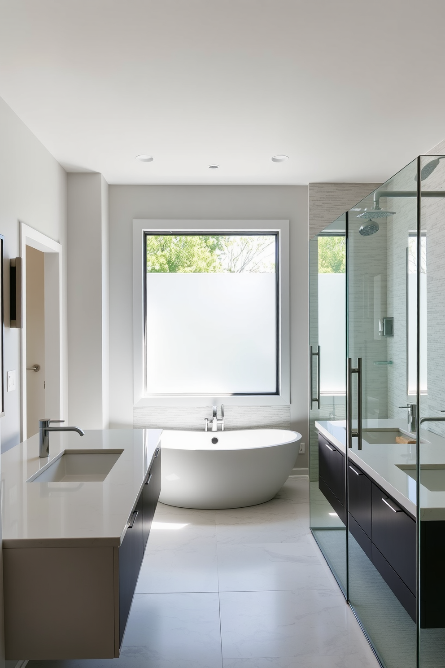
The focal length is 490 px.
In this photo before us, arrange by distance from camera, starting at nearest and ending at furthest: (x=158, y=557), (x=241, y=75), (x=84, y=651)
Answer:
(x=84, y=651), (x=241, y=75), (x=158, y=557)

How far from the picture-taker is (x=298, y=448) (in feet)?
12.8

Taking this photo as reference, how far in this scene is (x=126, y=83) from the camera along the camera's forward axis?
2.53 metres

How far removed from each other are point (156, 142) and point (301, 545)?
2875mm

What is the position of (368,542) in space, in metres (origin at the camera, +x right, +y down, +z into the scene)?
(0.65, 0.93, 2.18)

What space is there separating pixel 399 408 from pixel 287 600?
54.9 inches

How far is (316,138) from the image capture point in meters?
3.31

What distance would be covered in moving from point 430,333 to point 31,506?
1481 mm

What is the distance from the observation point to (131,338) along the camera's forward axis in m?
4.46

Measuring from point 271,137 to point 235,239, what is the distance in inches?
54.9

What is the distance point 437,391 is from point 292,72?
68.9 inches

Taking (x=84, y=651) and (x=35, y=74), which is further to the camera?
(x=35, y=74)

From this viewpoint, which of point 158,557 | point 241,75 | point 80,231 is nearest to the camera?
point 241,75

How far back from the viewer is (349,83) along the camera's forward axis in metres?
2.52

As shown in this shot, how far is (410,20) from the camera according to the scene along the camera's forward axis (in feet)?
6.60

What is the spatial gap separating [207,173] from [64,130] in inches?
49.9

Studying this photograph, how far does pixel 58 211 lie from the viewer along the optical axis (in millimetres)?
3799

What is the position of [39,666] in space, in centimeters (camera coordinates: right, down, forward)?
(-76, 138, 202)

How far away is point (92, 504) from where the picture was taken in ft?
5.71

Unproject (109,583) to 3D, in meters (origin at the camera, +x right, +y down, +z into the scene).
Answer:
(-0.34, 0.75, 1.46)

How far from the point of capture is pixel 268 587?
8.80 feet

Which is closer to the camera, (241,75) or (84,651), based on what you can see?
(84,651)

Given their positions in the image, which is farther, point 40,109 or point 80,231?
point 80,231
